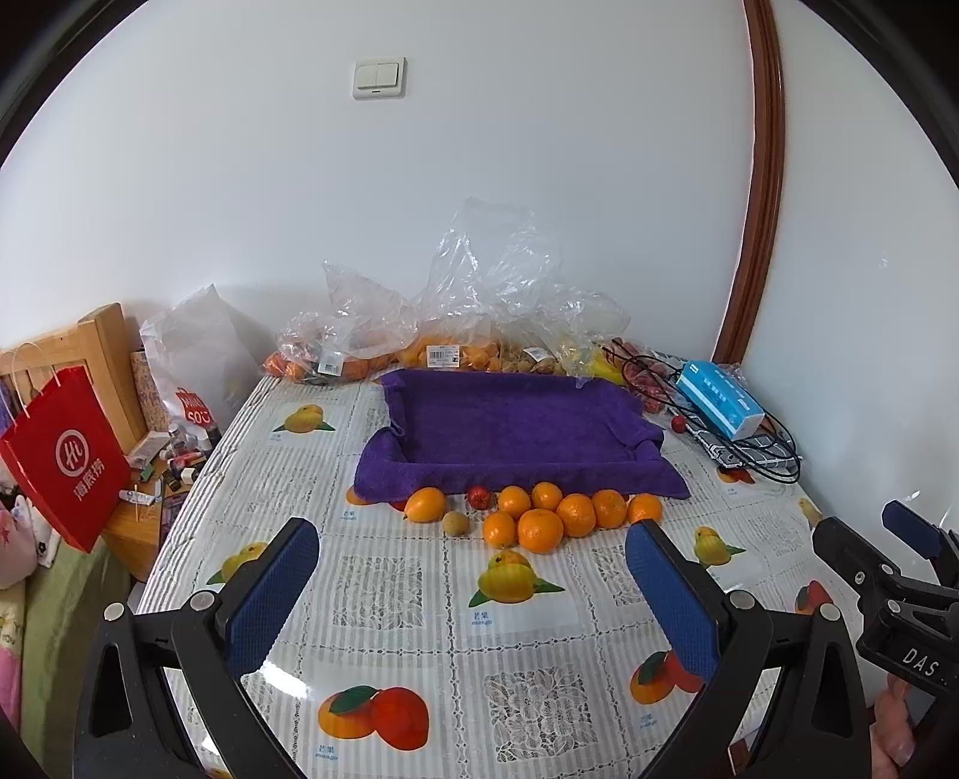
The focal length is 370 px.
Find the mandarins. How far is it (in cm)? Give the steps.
Position in the image: (540, 528)
Edge pixels: (516, 531), (564, 531)
Size in the image = 564 − 516 = 48 px
True size ≈ 4.5 cm
Depth = focal length × true size / size in the image = 370 × 4.5 / 48 = 34.7 cm
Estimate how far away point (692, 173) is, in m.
0.52
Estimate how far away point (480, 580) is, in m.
0.31
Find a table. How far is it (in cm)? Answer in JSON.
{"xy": [384, 600], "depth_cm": 28.0}
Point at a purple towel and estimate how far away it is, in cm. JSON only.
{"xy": [516, 432], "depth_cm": 49.0}
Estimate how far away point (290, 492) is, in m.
0.37
